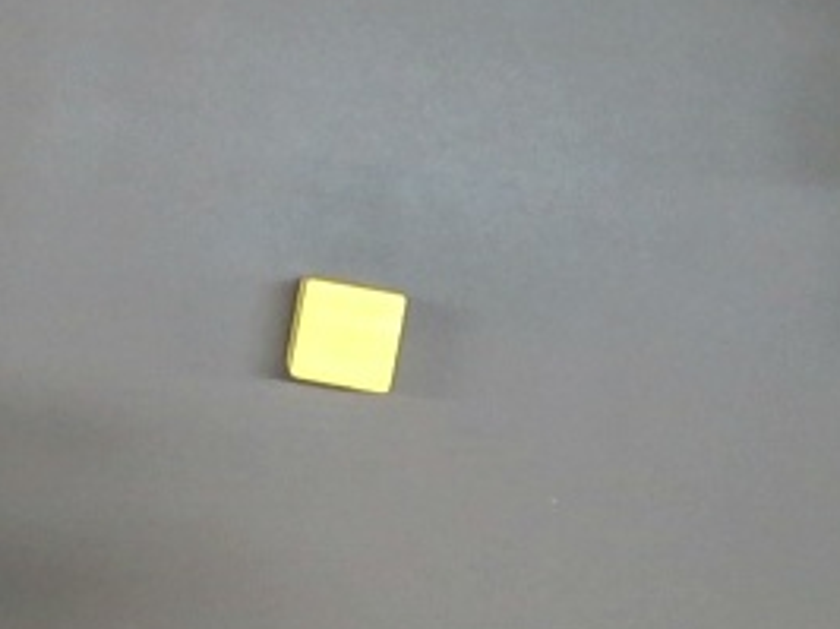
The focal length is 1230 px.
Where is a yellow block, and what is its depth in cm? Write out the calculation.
Position in the image: (345, 330)
Edge pixels: (294, 326), (400, 345)
Apparent size = sqrt((400 - 294)**2 + (345 - 326)**2) = 108 px
Physical size ~ 5.2 cm
Depth = focal length * physical size / apparent size = 1230 * 5.2 / 108 = 59.2 cm
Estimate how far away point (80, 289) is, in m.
0.640
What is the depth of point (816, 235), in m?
0.645
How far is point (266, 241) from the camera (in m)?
0.640
